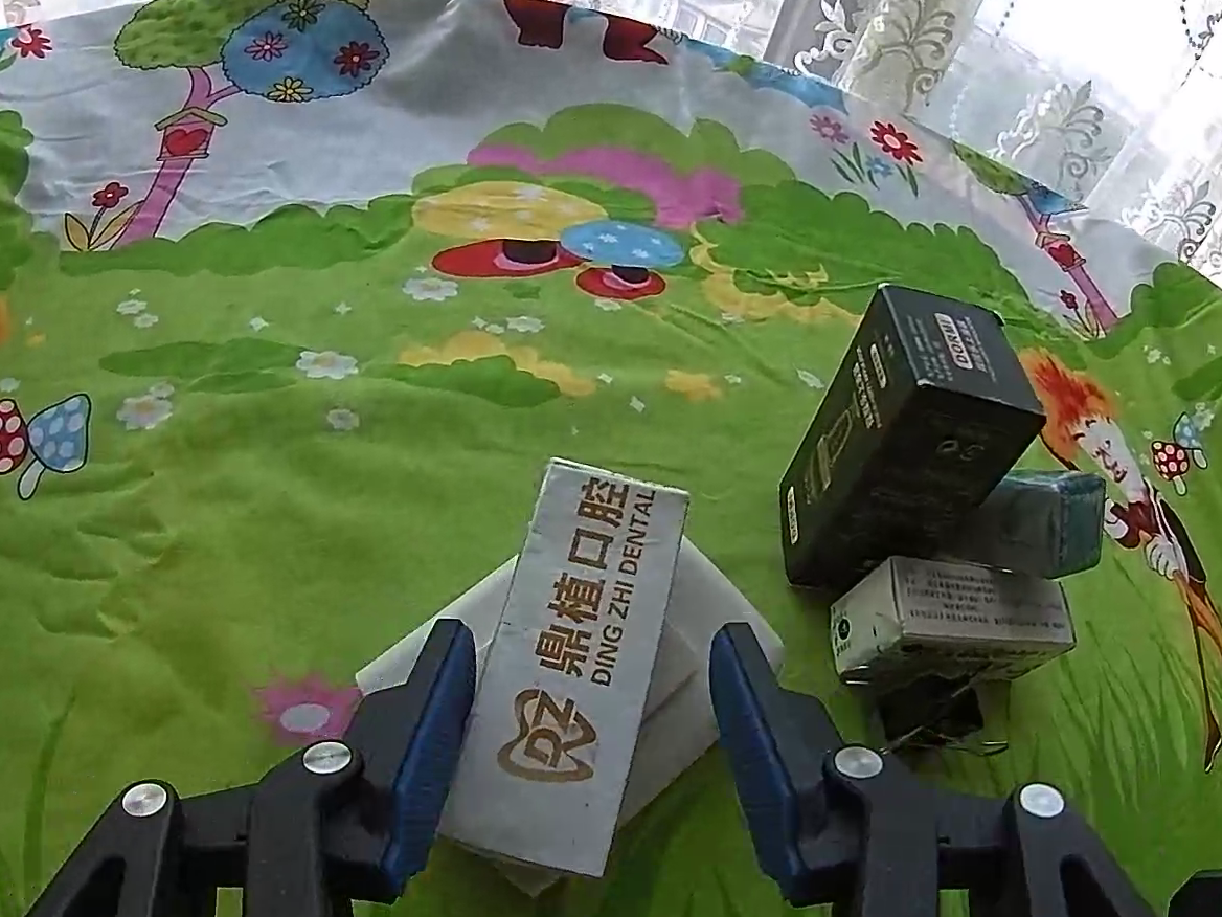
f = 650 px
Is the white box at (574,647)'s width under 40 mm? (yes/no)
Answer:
yes
